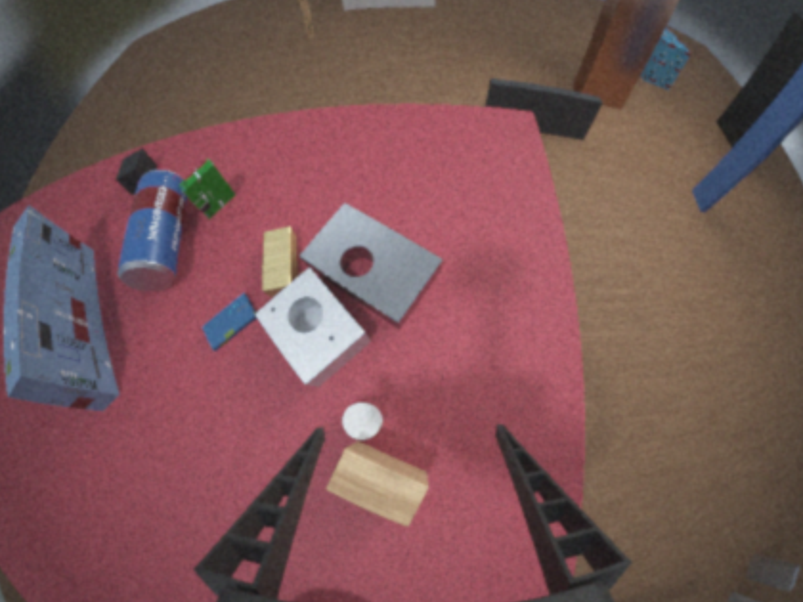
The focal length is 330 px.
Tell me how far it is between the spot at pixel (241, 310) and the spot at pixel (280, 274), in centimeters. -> 5.1 centimetres
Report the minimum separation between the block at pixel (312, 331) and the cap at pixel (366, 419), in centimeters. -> 3.1 centimetres
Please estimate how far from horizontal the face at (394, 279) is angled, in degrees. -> 0 deg
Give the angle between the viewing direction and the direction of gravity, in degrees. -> 18 deg
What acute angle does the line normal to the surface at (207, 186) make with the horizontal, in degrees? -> 1 deg
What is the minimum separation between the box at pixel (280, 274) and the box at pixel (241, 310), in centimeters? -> 1.9 centimetres
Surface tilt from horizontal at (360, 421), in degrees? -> 0 deg
